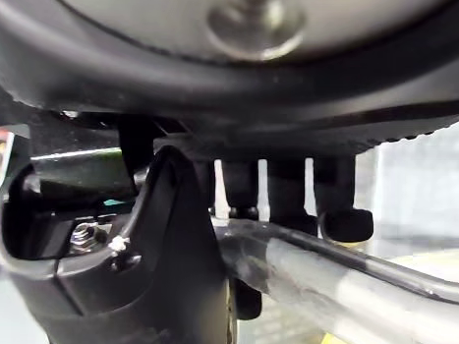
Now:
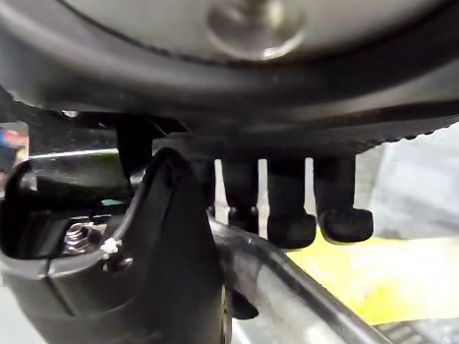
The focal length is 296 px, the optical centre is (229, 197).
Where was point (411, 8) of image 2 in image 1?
on the gripper
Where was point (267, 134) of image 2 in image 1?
on the gripper
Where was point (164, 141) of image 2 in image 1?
on the gripper
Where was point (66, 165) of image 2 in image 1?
on the gripper
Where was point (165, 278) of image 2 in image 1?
on the gripper
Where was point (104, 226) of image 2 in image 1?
on the gripper
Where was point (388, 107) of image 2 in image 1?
on the gripper
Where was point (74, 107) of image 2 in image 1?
on the gripper
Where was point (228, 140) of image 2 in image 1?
on the gripper
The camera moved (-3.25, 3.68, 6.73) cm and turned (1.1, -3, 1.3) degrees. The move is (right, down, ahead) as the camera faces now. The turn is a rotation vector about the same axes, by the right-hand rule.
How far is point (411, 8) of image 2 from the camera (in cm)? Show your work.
Same point in image 1: it moves with the camera, so can't triangulate
Depth: about 4.5 cm
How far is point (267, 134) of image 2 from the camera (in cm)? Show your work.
Same point in image 1: it moves with the camera, so can't triangulate
Depth: about 6.7 cm
